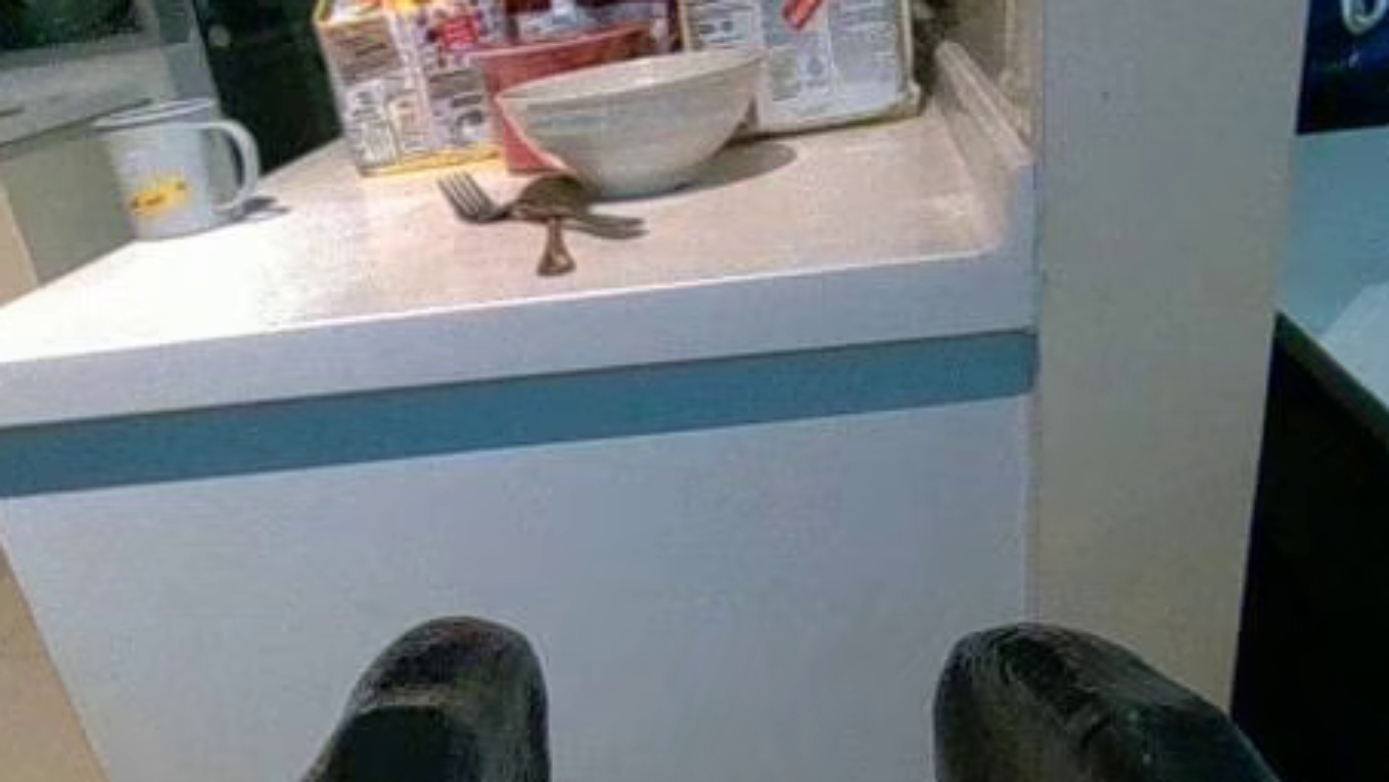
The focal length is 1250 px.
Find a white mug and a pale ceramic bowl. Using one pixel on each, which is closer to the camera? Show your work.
White mug: pixel (182, 185), depth: about 82.4 cm
Pale ceramic bowl: pixel (593, 136), depth: about 67.9 cm
Depths: 67.9 < 82.4
Answer: pale ceramic bowl
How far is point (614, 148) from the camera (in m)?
0.68
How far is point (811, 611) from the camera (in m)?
0.61
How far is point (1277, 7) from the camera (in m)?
0.43
